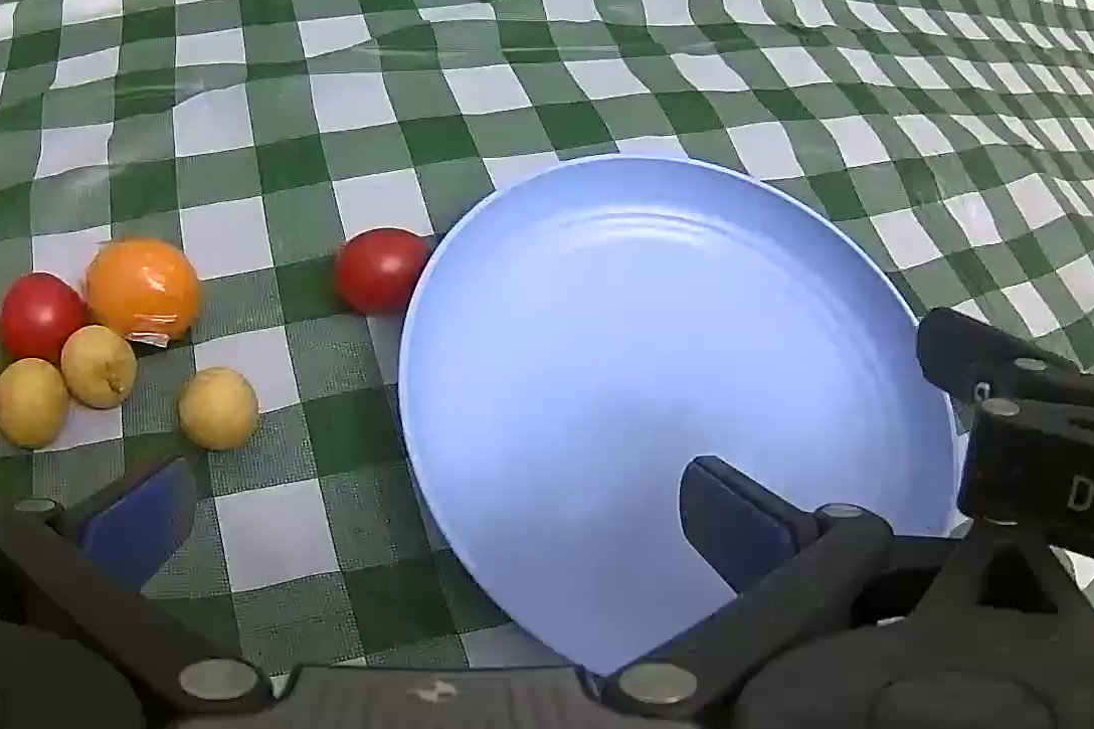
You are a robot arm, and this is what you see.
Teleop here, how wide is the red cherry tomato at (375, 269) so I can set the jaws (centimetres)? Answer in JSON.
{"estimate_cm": 2.8}
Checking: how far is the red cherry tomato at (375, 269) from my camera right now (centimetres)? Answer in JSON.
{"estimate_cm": 24.3}
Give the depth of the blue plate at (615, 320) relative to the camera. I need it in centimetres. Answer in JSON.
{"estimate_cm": 25.9}
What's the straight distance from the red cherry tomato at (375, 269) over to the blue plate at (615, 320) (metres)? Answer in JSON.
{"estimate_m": 0.086}
